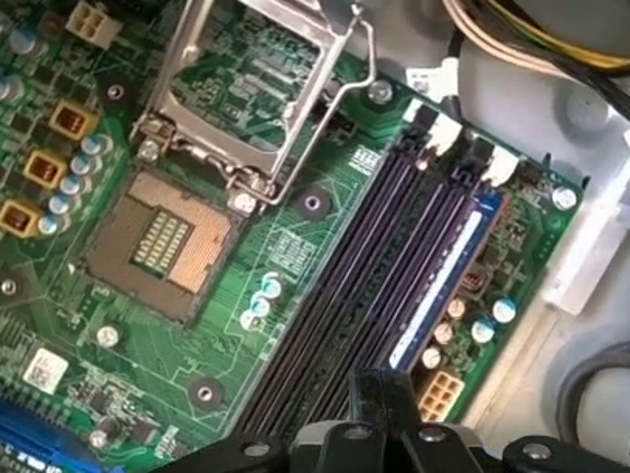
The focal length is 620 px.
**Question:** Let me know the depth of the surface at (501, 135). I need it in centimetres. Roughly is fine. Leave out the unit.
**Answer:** 21

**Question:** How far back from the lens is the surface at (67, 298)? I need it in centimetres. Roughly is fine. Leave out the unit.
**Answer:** 21

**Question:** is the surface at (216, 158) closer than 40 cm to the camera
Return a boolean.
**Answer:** true

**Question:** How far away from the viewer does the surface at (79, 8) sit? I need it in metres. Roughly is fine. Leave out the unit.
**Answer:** 0.19

